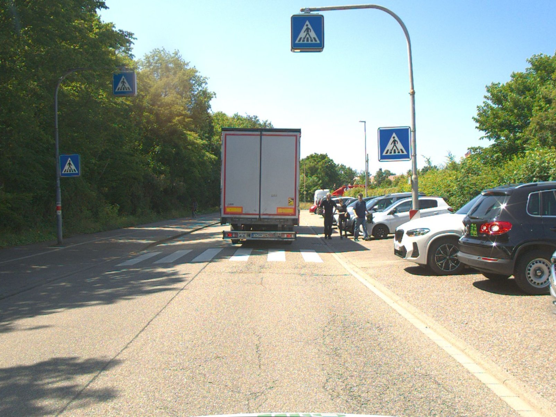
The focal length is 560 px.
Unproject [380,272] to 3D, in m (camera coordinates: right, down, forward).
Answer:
(2.21, 1.32, 12.17)

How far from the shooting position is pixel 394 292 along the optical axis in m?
9.46

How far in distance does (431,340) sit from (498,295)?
309cm

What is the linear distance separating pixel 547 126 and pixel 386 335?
20.2m

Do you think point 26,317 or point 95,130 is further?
point 95,130

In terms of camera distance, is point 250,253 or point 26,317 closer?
point 26,317

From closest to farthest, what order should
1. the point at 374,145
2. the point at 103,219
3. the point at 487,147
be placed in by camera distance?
the point at 374,145 → the point at 103,219 → the point at 487,147

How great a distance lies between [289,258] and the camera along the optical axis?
49.8 ft

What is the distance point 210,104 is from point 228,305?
224ft

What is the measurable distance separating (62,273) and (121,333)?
7357 millimetres

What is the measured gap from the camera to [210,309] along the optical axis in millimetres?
7942

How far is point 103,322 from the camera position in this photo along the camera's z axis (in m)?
7.39

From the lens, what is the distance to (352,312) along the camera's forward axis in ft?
25.6

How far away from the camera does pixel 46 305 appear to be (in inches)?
355

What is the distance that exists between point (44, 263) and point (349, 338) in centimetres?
1126

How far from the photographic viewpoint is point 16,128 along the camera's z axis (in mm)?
21396

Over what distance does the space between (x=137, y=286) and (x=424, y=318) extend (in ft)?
17.6

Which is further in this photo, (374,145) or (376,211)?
(376,211)

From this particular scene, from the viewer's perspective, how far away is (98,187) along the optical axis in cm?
3578

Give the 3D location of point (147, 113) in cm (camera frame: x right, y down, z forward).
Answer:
(-1079, -746, 4611)

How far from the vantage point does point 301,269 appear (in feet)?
42.0

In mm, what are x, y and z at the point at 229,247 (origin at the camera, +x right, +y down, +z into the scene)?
(-1585, 1221, 18491)

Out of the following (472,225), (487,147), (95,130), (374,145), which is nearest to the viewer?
(472,225)
